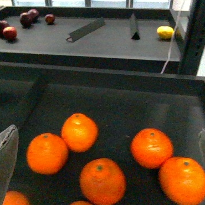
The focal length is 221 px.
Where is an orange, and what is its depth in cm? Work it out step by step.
Location: (102, 181)
Opposite edges: (90, 162), (114, 203)
Size in pixels = √((114 - 90)² + (203 - 162)²) = 48 px
Physical size ≈ 8.9 cm
Depth = focal length · physical size / size in pixels = 221 · 8.9 / 48 = 41.0 cm
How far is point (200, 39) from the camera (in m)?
0.711
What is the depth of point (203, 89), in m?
0.753
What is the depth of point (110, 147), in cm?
59.8
